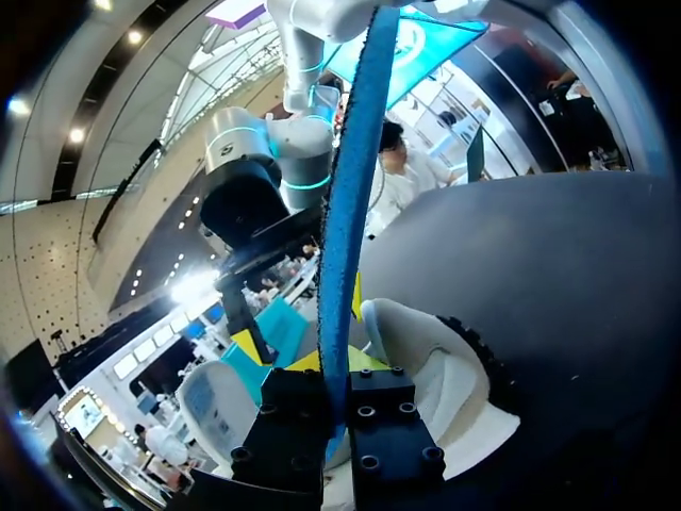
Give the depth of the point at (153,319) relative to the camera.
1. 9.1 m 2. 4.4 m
2
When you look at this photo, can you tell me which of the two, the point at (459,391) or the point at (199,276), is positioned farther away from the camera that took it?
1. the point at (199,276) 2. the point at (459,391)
1
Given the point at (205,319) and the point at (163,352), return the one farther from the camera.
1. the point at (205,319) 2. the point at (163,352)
1
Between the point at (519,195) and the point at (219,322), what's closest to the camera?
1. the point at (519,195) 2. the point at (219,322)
1
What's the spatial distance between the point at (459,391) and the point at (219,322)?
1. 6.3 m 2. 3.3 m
1
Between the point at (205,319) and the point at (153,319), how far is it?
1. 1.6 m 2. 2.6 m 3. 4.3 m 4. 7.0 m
1
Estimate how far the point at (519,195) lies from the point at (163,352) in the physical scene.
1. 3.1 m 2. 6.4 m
2
